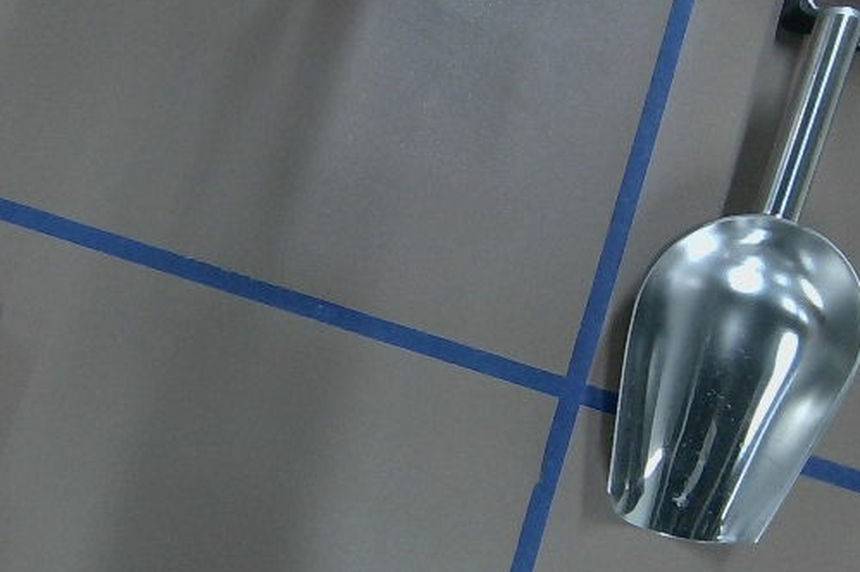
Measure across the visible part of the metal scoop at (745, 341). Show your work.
True size ≈ 21.9 cm
Opposite edges: (703, 539), (811, 39)
Apparent size = √((811 − 703)² + (539 − 39)²) = 512 px
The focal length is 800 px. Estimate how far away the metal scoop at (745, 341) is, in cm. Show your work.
Distance from the camera = focal length × true size ÷ apparent size = 800 × 21.9 ÷ 512 = 34.2 cm
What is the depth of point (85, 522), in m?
0.353
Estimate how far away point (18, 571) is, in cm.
35.0
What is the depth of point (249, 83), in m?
0.378
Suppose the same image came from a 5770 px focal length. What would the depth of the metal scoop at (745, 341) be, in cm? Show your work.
Distance from the camera = focal length × true size ÷ apparent size = 5770 × 21.9 ÷ 512 = 246.8 cm
